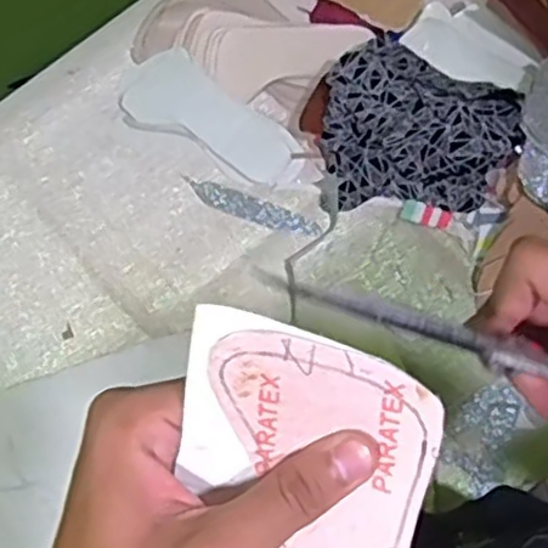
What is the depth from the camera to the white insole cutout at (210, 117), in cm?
75.9
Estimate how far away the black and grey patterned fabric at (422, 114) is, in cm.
74.1
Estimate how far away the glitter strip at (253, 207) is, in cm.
74.5
